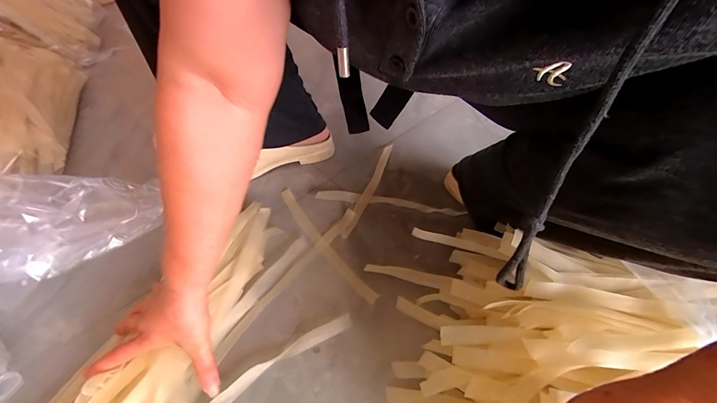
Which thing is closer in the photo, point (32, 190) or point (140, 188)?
point (32, 190)

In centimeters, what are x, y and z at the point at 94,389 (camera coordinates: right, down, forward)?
(-28.3, 20.1, 34.9)

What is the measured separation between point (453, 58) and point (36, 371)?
1.910 feet

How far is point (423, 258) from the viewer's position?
1.652 feet

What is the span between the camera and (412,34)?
192mm

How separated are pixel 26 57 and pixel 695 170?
101.5 centimetres

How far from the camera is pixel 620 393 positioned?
226 mm

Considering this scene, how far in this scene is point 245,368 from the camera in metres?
0.399

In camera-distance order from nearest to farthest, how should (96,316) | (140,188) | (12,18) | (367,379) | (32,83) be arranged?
(367,379)
(96,316)
(140,188)
(32,83)
(12,18)

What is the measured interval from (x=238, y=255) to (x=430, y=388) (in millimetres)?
295

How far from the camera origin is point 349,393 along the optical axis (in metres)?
0.389

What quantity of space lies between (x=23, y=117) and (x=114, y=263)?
0.314 m

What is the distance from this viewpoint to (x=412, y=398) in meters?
0.359

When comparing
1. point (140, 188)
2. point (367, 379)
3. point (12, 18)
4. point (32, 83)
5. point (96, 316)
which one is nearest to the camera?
point (367, 379)

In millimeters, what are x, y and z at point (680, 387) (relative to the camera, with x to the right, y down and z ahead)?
(208, 120, 210)

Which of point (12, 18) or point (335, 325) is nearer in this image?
point (335, 325)

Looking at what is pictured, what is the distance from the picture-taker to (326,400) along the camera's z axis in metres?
0.382

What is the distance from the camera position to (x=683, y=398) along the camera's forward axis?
0.677 feet

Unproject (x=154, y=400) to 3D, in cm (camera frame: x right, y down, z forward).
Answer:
(-22.4, 21.9, 35.9)

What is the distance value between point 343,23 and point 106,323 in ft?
1.644

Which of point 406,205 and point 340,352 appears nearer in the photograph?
point 340,352

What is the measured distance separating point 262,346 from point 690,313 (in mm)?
457

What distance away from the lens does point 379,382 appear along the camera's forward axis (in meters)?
0.399
